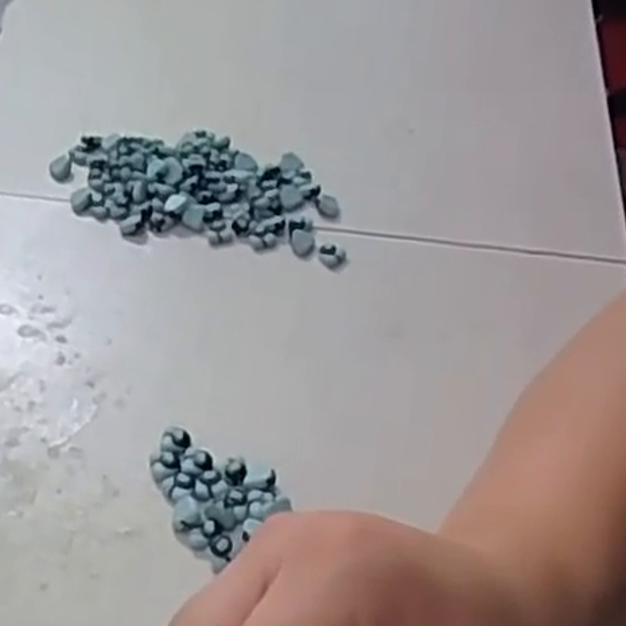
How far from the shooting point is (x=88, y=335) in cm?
42.9

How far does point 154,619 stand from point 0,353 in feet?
0.488

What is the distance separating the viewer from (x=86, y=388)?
15.99 inches

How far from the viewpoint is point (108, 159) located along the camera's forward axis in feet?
1.706

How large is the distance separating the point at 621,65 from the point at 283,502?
105.9 cm

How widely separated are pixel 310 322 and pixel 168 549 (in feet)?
0.458

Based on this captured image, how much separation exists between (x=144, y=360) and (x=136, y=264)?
0.066m

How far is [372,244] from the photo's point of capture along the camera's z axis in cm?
48.9

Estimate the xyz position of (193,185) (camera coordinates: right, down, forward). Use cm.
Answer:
(-6.2, -6.4, 50.0)

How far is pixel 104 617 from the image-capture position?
32.8 cm

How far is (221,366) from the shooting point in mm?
424

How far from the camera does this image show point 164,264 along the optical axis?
47.0 cm

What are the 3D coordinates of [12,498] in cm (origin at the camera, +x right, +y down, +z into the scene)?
(-11.4, 7.1, 36.1)

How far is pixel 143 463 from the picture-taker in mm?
377

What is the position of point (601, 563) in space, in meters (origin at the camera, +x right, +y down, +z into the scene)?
(0.073, 0.064, 0.260)

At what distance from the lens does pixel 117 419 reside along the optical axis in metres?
0.396
